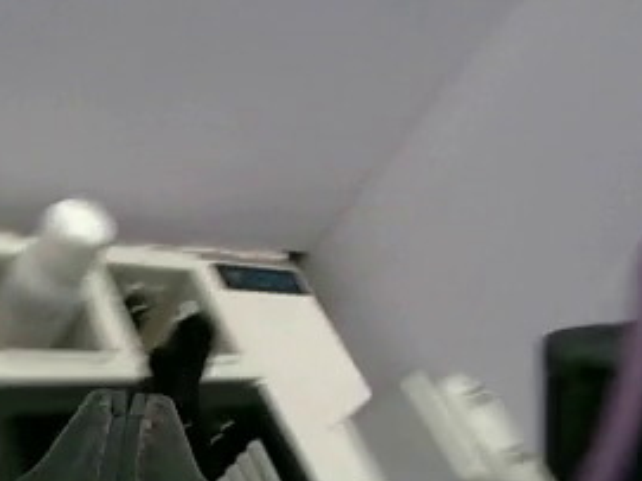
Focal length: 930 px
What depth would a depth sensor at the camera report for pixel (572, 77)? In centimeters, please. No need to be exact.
80

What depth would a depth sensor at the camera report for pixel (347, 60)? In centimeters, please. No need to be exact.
81

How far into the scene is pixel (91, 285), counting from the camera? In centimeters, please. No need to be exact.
53

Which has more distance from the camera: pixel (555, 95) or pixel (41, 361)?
pixel (555, 95)

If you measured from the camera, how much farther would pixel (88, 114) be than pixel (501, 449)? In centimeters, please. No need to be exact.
48

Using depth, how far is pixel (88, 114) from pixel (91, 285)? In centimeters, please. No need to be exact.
22

